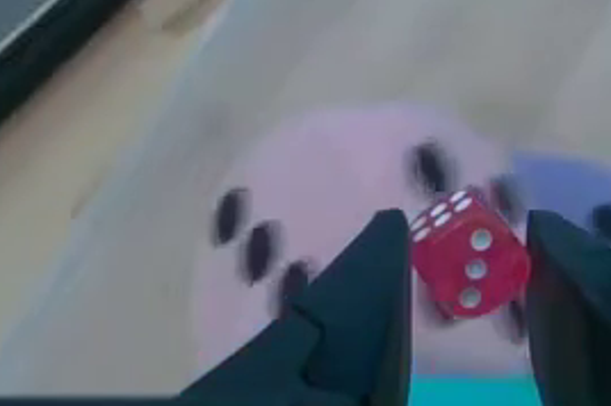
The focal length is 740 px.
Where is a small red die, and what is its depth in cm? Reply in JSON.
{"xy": [466, 261], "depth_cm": 10.3}
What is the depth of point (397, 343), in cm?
8.1
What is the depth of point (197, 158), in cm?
38.0
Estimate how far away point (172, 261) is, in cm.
34.9
